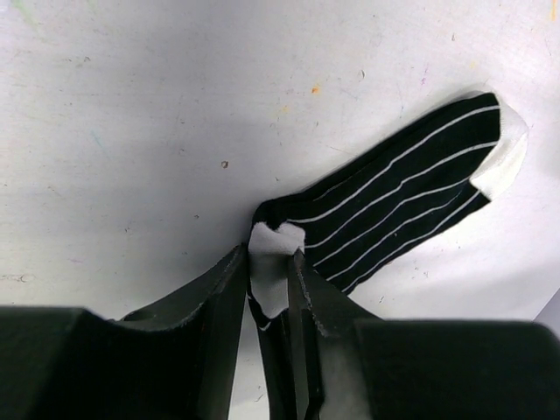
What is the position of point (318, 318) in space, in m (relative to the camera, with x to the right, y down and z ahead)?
(0.008, 0.022, 0.071)

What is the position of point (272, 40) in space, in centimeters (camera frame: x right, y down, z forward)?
(-0.2, -5.5, 10.9)

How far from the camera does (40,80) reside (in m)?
0.086

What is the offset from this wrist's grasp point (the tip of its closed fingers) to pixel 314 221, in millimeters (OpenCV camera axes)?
(22, -13, 3)

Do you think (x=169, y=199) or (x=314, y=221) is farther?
(x=314, y=221)

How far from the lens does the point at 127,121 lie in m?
0.100

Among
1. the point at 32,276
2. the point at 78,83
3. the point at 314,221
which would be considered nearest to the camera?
the point at 78,83

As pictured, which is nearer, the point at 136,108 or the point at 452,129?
the point at 136,108

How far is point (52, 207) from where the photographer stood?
10.3 cm

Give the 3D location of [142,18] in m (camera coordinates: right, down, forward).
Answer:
(-0.036, -0.051, 0.089)

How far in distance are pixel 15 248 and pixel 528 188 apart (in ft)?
1.053

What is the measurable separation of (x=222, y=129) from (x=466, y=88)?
0.127 m

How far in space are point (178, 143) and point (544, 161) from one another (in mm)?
273

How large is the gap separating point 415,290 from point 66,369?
0.865 feet

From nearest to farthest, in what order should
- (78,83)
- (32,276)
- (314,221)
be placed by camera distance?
1. (78,83)
2. (32,276)
3. (314,221)

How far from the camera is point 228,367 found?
0.376ft

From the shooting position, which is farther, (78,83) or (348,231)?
(348,231)

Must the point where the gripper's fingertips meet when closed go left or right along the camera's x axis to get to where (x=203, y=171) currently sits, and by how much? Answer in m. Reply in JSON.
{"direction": "left", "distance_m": 0.021}

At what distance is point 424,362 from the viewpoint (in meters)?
0.031

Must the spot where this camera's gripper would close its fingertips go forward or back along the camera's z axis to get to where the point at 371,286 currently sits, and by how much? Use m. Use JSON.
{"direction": "forward", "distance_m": 0.075}

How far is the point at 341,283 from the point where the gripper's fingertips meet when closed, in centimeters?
6.0

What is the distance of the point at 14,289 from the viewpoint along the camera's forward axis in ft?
0.363

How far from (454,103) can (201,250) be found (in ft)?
0.450

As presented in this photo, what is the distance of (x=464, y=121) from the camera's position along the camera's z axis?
0.543 ft

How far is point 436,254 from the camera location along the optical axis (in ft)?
0.805

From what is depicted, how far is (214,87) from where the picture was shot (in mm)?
108

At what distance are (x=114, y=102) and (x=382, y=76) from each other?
0.331 ft
